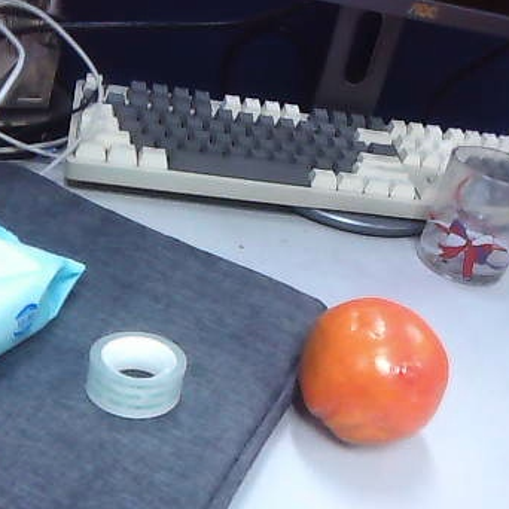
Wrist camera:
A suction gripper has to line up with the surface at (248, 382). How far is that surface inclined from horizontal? ~1°
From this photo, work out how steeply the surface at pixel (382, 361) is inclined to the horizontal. ~36°
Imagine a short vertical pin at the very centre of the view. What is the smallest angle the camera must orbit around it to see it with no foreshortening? ~29°
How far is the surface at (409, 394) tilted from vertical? ~27°
